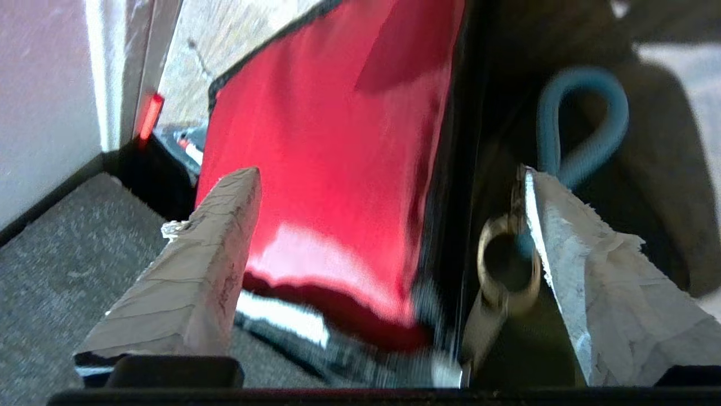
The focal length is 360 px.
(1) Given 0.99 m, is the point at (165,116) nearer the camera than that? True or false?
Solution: true
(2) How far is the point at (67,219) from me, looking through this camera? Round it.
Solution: about 0.52 m
